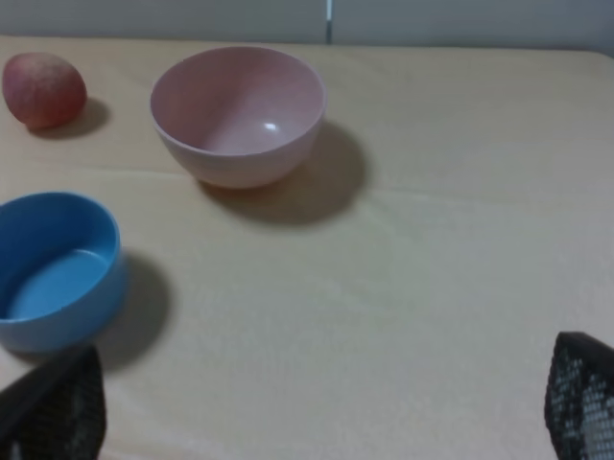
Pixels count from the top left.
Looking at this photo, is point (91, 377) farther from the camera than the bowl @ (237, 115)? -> no
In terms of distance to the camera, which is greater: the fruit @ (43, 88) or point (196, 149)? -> the fruit @ (43, 88)
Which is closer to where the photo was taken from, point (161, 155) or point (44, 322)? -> point (44, 322)
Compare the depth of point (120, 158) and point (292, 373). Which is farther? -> point (120, 158)
